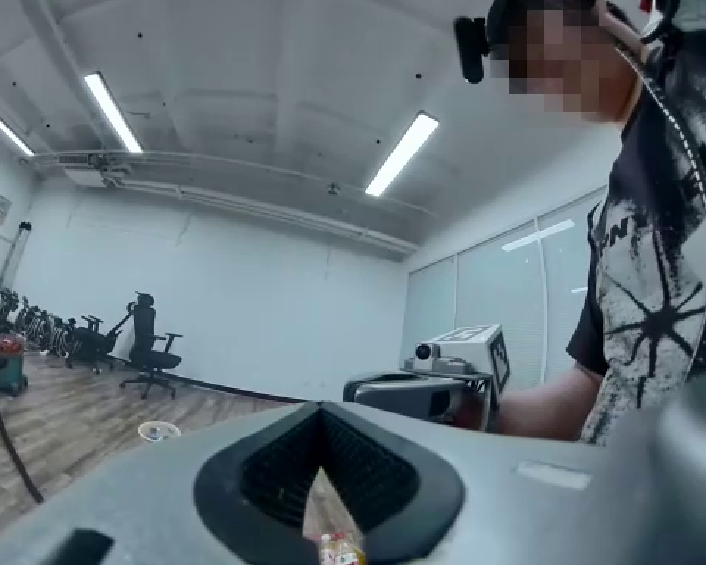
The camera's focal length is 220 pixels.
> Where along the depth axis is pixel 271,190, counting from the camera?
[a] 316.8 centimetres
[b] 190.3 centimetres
a
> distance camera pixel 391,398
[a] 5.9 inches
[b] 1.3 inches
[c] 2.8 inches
a
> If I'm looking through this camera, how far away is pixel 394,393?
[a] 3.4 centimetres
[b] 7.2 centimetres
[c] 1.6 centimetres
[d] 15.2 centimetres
d
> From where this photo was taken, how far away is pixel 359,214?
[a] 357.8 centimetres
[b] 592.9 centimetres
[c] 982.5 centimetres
a
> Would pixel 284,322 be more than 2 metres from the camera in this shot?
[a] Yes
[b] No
a
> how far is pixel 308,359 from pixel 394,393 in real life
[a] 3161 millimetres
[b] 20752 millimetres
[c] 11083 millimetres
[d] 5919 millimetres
a
